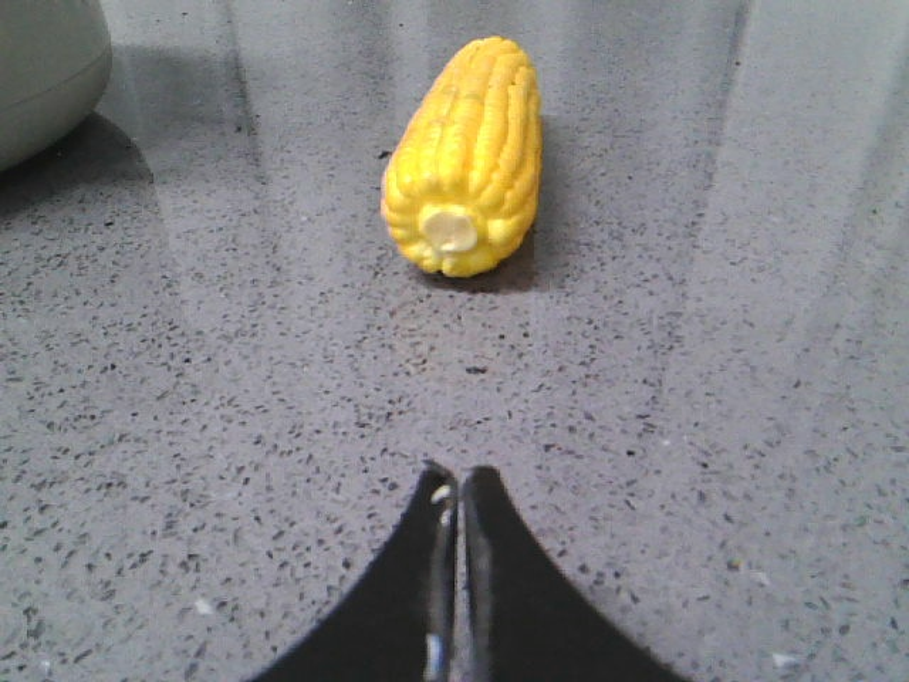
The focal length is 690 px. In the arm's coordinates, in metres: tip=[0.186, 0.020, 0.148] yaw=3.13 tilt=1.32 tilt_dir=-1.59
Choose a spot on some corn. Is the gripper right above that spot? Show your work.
Corn: at (467, 158)
Where the gripper would land: (463, 642)
Gap right in the image ≈ 0.005 m
Gap up in the image ≈ 0.128 m
Image right, in the arm's axes = (cos(yaw), sin(yaw)) = (cos(3.13), sin(3.13)) = (-1.000, 0.012)
Image up, in the arm's axes = (-sin(yaw), cos(yaw)) = (-0.012, -1.000)
Move = gap right × image right + gap up × image up = 0.005 × (-1.000, 0.012) + 0.128 × (-0.012, -1.000) = (-0.007, -0.128) m
Target = tip + move = (0.186, 0.020) + (-0.007, -0.128) = (0.179, -0.108) m
Distance to move = √((-0.007)² + (-0.128)²) = 0.128 m
Lined up (within 0.02 m)? 0.128 ≥ 0.02, so no
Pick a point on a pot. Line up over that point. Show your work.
Pot: at (43, 73)
Where the gripper would land: (463, 642)
Gap right in the image ≈ -0.165 m
Gap up in the image ≈ 0.216 m
Image right, in the arm's axes = (cos(yaw), sin(yaw)) = (cos(3.13), sin(3.13)) = (-1.000, 0.012)
Image up, in the arm's axes = (-sin(yaw), cos(yaw)) = (-0.012, -1.000)
Move = gap right × image right + gap up × image up = -0.165 × (-1.000, 0.012) + 0.216 × (-0.012, -1.000) = (0.162, -0.218) m
Target = tip + move = (0.186, 0.020) + (0.162, -0.218) = (0.348, -0.198) m
Distance to move = √(0.162² + (-0.218)²) = 0.272 m
Lined up before moving (within 0.02 m)? 0.272 ≥ 0.02, so no
